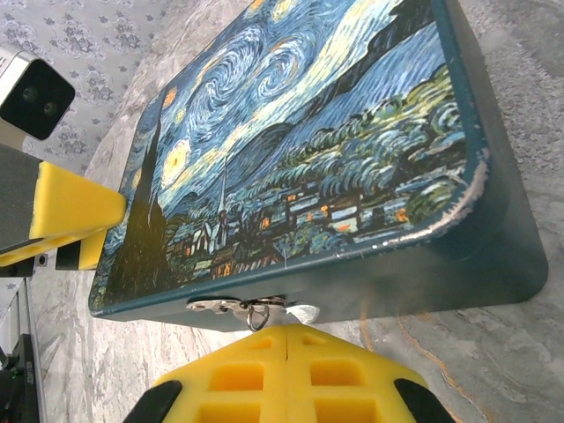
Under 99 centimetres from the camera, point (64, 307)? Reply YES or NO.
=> YES
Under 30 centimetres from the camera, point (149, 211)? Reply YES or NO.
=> YES
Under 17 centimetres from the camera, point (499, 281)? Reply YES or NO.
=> YES
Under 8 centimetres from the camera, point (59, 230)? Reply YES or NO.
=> NO
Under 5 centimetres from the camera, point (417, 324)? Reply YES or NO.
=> NO
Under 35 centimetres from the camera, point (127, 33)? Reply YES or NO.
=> NO
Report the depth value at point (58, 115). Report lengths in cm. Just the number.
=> 22.6
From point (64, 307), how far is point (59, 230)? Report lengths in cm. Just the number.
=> 33.9
